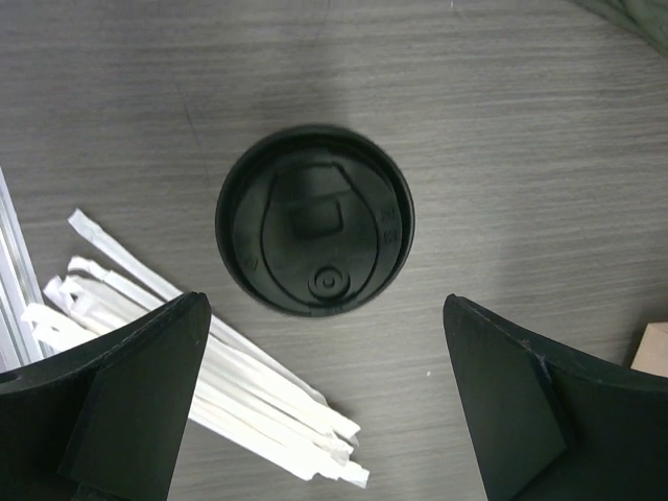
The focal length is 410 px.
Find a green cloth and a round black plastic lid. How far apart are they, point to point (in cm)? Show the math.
Green cloth: pixel (643, 18), depth ≈ 24.0 cm
Round black plastic lid: pixel (316, 219), depth ≈ 16.7 cm
Gap in the image plane ≈ 22.8 cm
Depth gap = 24.0 − 16.7 = 7.3 cm
Total distance = √(gap in the image plane² + depth gap²) = √(22.8² + 7.3²) = 23.9 cm
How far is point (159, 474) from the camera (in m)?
0.11
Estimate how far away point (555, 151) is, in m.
0.28
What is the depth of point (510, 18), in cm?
24.6
